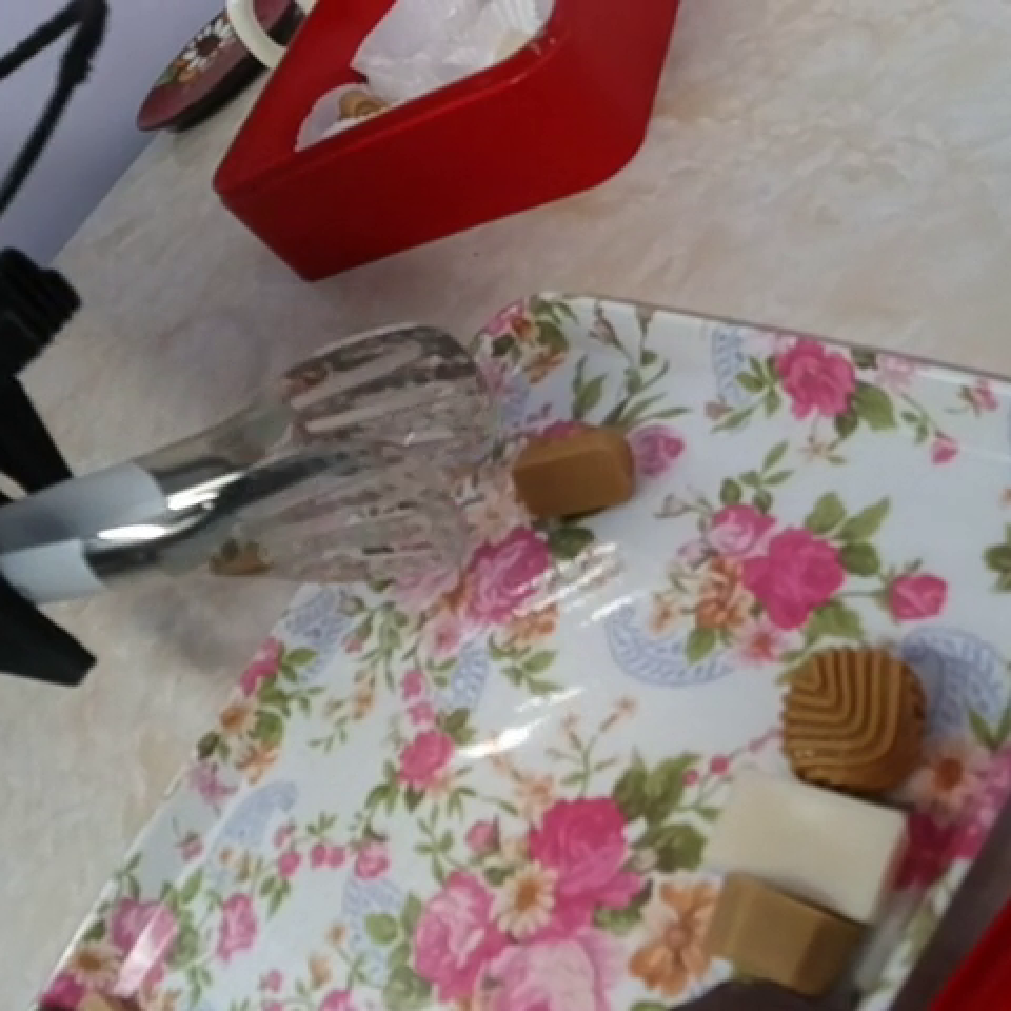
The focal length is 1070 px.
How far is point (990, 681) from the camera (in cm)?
20.6
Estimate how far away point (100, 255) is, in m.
0.671
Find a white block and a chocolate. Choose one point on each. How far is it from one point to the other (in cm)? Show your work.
White block: at (826, 847), depth ~ 19.1 cm
Chocolate: at (856, 700), depth ~ 20.1 cm
Gap across the image ~ 2.7 cm
Depth gap = 20.1 - 19.1 = 1.0 cm
Total distance = sqrt(gap across the image**2 + depth gap**2) = sqrt(2.7**2 + 1.0**2) = 2.9 cm
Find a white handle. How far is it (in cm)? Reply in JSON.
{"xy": [255, 41], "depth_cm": 58.7}
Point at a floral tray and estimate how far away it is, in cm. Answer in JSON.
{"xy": [447, 801], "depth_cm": 26.4}
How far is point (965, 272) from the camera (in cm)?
26.8
